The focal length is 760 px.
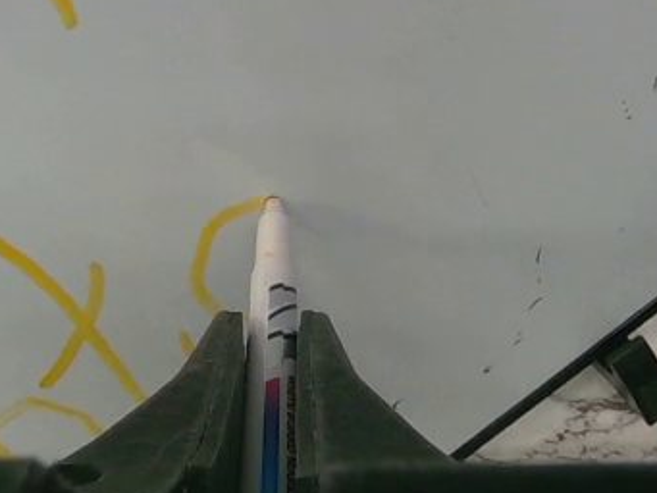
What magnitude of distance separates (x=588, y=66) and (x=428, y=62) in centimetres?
4.4

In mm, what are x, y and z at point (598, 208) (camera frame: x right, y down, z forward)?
(76, -11, 216)

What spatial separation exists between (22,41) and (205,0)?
0.04 metres

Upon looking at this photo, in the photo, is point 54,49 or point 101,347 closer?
point 54,49

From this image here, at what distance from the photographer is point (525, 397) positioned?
0.25m

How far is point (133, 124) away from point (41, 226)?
32mm

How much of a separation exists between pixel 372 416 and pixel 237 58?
94 millimetres

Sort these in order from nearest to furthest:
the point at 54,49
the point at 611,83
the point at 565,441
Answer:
1. the point at 54,49
2. the point at 611,83
3. the point at 565,441

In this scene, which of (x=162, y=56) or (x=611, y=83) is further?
(x=611, y=83)

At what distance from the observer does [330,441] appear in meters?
0.09

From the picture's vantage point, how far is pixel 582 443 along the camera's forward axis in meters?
0.27

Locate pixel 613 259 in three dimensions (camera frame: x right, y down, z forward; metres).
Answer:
(0.085, 0.004, 0.228)

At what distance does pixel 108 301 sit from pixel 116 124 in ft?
0.15

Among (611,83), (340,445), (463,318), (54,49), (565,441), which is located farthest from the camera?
(565,441)

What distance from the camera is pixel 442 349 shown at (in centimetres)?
22.6

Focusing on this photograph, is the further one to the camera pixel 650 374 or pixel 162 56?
pixel 650 374

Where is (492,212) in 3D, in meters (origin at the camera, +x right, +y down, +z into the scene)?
(0.044, -0.009, 0.205)

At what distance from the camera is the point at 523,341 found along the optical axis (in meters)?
0.23

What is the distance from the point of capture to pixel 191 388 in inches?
4.04

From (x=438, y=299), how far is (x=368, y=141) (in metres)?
0.06

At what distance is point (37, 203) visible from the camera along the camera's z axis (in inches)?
6.50

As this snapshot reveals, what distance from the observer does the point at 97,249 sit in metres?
0.17

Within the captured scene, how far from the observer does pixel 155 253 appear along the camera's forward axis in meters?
0.18
